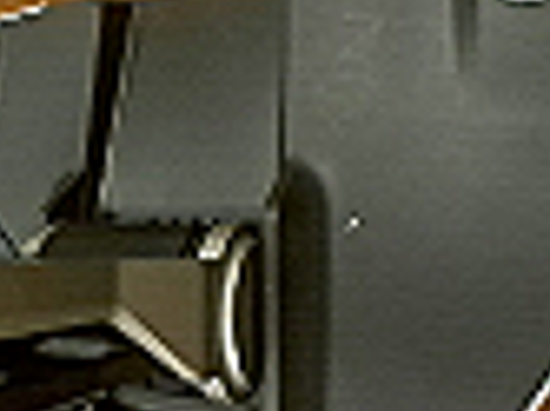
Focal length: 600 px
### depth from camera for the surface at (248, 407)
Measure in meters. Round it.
0.46 meters

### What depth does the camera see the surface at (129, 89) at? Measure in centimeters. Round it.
58 centimeters

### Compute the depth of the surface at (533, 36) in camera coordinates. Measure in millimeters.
431 millimeters

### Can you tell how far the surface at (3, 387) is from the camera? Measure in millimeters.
257 millimeters

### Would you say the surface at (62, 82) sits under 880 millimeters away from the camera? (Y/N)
Y

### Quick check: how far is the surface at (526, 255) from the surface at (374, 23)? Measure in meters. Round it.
0.20 meters

